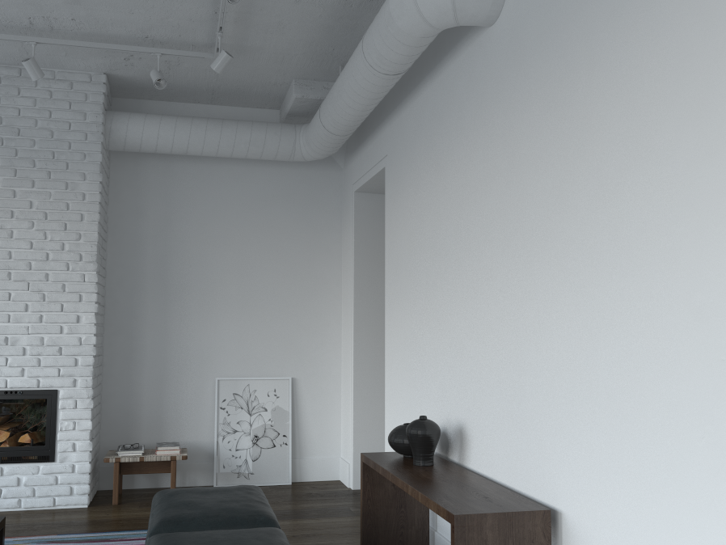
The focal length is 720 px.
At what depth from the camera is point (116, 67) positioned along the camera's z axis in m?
5.30

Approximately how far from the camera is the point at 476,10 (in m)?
3.25

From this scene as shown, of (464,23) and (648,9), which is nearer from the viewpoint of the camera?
(648,9)

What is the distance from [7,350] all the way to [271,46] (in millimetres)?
2850

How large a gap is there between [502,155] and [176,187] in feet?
11.8

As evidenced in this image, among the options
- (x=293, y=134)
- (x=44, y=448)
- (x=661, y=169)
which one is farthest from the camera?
(x=293, y=134)

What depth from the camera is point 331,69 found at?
535 centimetres

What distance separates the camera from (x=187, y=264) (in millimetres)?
6016

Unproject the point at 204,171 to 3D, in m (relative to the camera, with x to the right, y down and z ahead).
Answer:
(-1.36, -0.87, 6.11)

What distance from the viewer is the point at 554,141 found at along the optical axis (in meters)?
2.77

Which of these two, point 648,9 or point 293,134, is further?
point 293,134

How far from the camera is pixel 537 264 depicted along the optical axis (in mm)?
2882

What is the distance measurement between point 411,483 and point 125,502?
10.1 ft

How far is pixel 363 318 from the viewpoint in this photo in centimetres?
594

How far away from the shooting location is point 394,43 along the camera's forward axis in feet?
11.9

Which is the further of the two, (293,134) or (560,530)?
(293,134)

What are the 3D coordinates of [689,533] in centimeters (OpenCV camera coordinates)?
(90, 72, 200)

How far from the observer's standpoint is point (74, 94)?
5330mm

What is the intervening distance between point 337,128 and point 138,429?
9.59ft

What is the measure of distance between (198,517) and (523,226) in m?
1.87

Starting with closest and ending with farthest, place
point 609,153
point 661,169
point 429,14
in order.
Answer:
point 661,169 → point 609,153 → point 429,14

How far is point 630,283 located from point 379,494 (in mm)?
2066

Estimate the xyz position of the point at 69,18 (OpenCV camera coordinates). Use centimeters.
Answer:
(-184, -160, 447)
